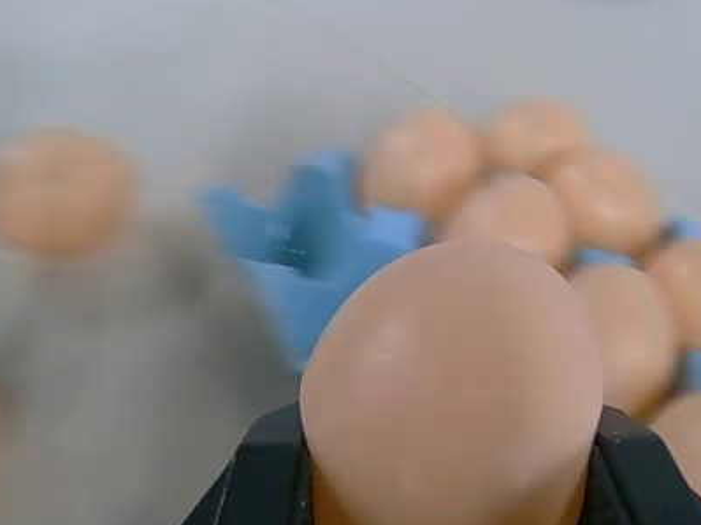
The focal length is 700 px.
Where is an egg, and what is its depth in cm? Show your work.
Location: (448, 418)
Opposite edges: (307, 441), (599, 412)
Span in pixels = √((599 − 307)² + (441 − 412)²) = 293 px
Real span ≈ 3.3 cm
Distance from the camera = focal length × real span ÷ span in pixels = 700 × 3.3 ÷ 293 = 7.9 cm
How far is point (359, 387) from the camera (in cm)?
7.6
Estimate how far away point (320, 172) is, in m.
0.252
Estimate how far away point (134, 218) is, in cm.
27.0
